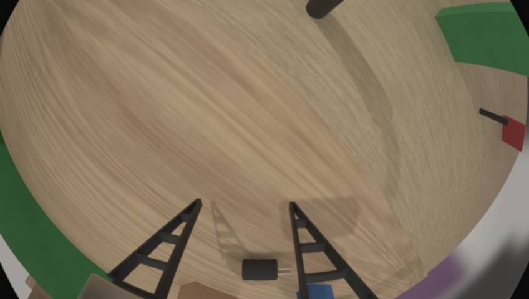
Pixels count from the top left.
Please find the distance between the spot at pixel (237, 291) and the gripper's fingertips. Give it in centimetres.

22.7 cm

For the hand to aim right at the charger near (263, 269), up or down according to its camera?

down

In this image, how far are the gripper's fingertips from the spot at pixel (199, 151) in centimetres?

5.2 cm

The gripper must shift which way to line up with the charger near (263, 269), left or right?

right

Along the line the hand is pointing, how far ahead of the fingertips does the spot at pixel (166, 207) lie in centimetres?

1.4 cm

